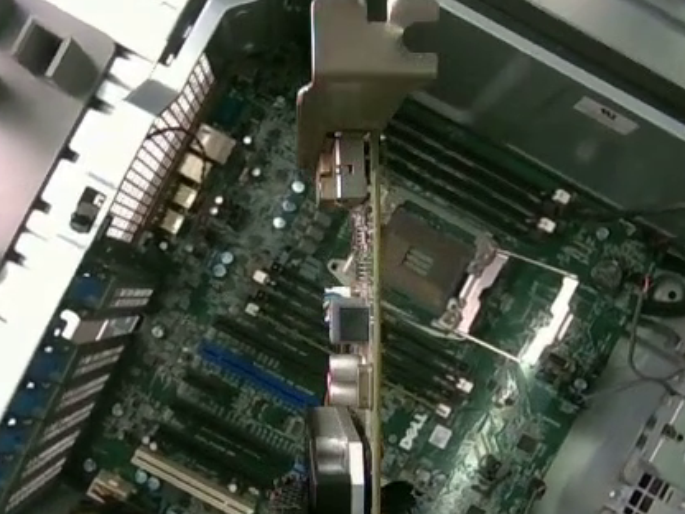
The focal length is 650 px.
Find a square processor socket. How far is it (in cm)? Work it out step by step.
Pixel: (427, 261)
Endpoints: (402, 294), (437, 229)
Size in the image = √((437 - 402)² + (294 - 229)²) = 74 px
Actual size ≈ 4.9 cm
Depth = focal length × actual size / size in the image = 650 × 4.9 / 74 = 43.0 cm
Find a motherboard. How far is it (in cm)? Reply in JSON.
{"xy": [507, 299], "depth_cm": 42.9}
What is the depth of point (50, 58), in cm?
42.2
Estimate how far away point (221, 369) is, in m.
0.429
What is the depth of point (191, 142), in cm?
39.5
